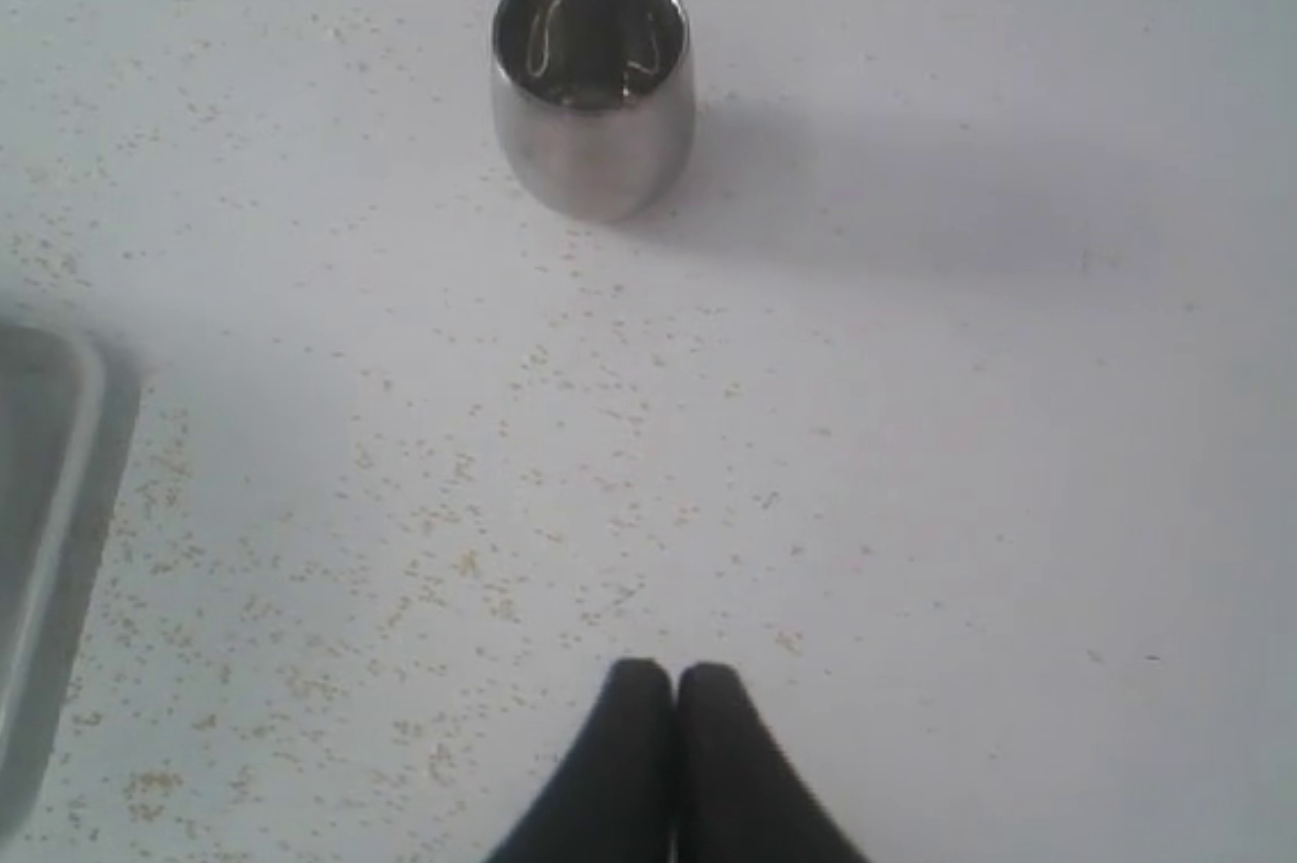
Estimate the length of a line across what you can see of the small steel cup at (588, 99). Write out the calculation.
Physical size ~ 7.7 cm
Edges: (492, 99), (695, 99)
Apparent size = 695 - 492 = 203 px
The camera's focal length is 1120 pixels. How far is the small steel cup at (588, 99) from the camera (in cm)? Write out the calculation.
Distance = focal length * physical size / apparent size = 1120 * 7.7 / 203 = 42.5 cm
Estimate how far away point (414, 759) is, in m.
0.39
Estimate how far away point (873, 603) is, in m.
0.42
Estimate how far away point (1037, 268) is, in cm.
47.0
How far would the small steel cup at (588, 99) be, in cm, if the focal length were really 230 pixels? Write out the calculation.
Distance = focal length * physical size / apparent size = 230 * 7.7 / 203 = 8.7 cm
